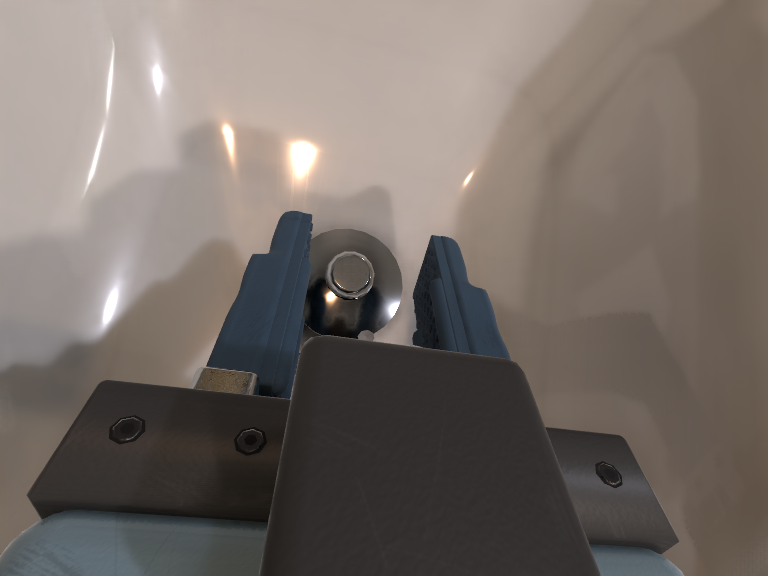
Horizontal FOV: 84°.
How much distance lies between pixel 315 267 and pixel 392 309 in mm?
40

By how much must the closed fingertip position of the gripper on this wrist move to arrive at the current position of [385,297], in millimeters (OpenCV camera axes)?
(7, 16, 35)

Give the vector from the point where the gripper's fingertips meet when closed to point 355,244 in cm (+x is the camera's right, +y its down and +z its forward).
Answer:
(-0.7, -0.8, 3.7)

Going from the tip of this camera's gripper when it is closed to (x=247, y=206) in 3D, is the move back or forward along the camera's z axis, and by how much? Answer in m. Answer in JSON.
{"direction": "forward", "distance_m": 0.036}

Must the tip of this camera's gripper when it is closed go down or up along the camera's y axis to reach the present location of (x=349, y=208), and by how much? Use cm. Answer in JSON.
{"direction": "up", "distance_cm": 2.6}

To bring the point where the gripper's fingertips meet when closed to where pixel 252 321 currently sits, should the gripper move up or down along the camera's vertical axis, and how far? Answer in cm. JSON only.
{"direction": "down", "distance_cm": 2.0}

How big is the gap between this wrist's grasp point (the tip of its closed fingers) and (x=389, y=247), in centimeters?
4.6

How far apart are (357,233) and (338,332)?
47 mm

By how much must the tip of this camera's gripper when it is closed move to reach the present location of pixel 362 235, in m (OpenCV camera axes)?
(-0.003, -0.013, 0.040)

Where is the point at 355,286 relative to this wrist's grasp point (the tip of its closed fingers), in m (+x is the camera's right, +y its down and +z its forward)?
(-0.005, 0.011, 0.013)

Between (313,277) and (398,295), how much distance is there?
39 mm

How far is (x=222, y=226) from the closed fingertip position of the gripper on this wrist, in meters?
0.07

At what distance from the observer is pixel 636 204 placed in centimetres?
16.0

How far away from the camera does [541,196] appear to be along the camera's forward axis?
0.19m

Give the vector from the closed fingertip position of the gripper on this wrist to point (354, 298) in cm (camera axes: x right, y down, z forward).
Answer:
(-0.5, 1.6, 1.6)

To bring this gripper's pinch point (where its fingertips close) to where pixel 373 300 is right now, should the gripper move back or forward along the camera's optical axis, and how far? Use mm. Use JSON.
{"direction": "forward", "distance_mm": 33}

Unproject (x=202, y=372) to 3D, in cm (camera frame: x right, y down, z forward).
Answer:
(-3.6, 1.7, 8.3)

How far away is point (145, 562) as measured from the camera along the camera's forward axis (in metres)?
0.05

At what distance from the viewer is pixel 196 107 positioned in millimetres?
189

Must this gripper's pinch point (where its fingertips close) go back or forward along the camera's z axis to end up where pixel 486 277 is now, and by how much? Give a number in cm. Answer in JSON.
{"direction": "forward", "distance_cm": 4.1}
